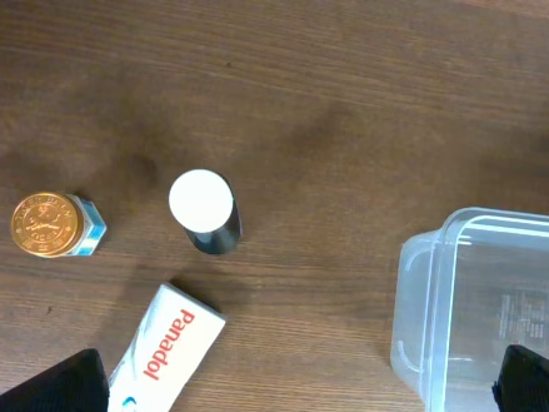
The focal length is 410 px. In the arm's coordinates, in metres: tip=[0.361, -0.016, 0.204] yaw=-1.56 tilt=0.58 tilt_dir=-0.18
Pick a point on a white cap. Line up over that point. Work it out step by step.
White cap: at (200, 194)
Where the gripper would land: (269, 301)
Offset right in the picture ≈ -0.039 m
Offset up in the picture ≈ 0.059 m
Picture right, in the arm's axes = (cos(yaw), sin(yaw)) = (cos(-1.56), sin(-1.56)) = (0.011, -1.000)
Picture up, in the arm's axes = (-sin(yaw), cos(yaw)) = (1.000, 0.011)
Move = offset right * picture right + offset up * picture up = -0.039 * (0.011, -1.000) + 0.059 * (1.000, 0.011) = (0.059, 0.040) m
New position = tip + move = (0.361, -0.016) + (0.059, 0.040) = (0.420, 0.024) m
Distance to move = sqrt(0.059^2 + 0.040^2) = 0.071 m
Lined up before moving (within 0.02 m)? 0.071 >= 0.02, so no
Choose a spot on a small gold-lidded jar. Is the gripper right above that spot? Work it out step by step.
Small gold-lidded jar: at (59, 227)
Where the gripper would land: (269, 301)
Offset right in the picture ≈ -0.129 m
Offset up in the picture ≈ 0.047 m
Picture right, in the arm's axes = (cos(yaw), sin(yaw)) = (cos(-1.56), sin(-1.56)) = (0.011, -1.000)
Picture up, in the arm's axes = (-sin(yaw), cos(yaw)) = (1.000, 0.011)
Move = offset right * picture right + offset up * picture up = -0.129 * (0.011, -1.000) + 0.047 * (1.000, 0.011) = (0.046, 0.130) m
New position = tip + move = (0.361, -0.016) + (0.046, 0.130) = (0.407, 0.114) m
Distance to move = sqrt(0.046^2 + 0.130^2) = 0.138 m
Lined up (within 0.02 m)? 0.138 >= 0.02, so no
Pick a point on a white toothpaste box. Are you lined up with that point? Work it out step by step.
White toothpaste box: at (181, 326)
Where the gripper would land: (269, 301)
Offset right in the picture ≈ -0.059 m
Offset up in the picture ≈ -0.014 m
Picture right, in the arm's axes = (cos(yaw), sin(yaw)) = (cos(-1.56), sin(-1.56)) = (0.011, -1.000)
Picture up, in the arm's axes = (-sin(yaw), cos(yaw)) = (1.000, 0.011)
Move = offset right * picture right + offset up * picture up = -0.059 * (0.011, -1.000) + (-0.014) * (1.000, 0.011) = (-0.015, 0.059) m
New position = tip + move = (0.361, -0.016) + (-0.015, 0.059) = (0.346, 0.043) m
Distance to move = sqrt((-0.015)^2 + 0.059^2) = 0.061 m
Lined up (within 0.02 m)? 0.061 >= 0.02, so no
